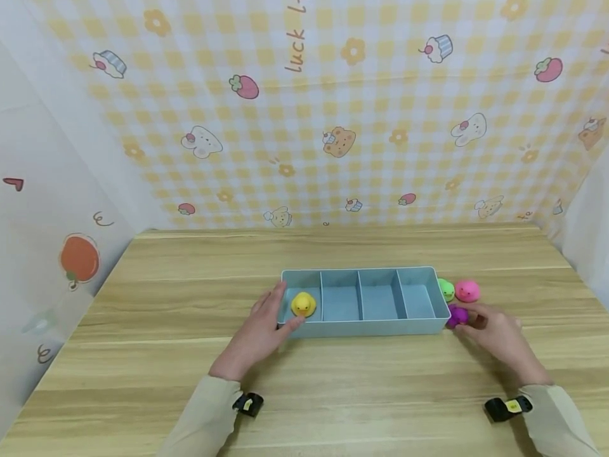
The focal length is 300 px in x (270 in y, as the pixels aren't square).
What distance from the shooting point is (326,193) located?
661mm

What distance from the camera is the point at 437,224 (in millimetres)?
709

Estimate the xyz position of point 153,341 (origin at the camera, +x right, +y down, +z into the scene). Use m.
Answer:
(-0.262, 0.220, 0.547)

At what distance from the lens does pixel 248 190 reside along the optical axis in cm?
66.3

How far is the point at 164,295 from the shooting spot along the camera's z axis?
0.620 m

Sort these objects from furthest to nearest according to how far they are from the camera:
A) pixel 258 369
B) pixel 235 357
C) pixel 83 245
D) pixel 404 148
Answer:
pixel 83 245 > pixel 404 148 > pixel 258 369 > pixel 235 357

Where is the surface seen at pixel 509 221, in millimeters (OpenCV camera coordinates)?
(518, -19, 699)

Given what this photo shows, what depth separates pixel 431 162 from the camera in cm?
58.6

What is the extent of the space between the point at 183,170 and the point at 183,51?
0.795ft

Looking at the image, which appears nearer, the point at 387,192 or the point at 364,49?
the point at 364,49

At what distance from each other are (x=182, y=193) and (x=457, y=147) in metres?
0.587

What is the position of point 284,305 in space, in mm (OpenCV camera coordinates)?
(-37, 164, 572)

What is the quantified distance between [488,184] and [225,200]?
594mm

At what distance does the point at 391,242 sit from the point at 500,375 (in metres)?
0.352

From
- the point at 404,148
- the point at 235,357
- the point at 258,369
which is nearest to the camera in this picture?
the point at 235,357

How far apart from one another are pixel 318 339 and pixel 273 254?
0.248 meters

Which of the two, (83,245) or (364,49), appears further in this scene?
(83,245)

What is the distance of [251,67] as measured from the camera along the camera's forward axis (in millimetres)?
467

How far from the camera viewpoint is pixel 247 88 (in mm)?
494

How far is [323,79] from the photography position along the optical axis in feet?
1.590

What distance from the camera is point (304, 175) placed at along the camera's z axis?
24.51 inches

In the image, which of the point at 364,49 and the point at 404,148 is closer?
the point at 364,49

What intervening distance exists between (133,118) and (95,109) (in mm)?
59
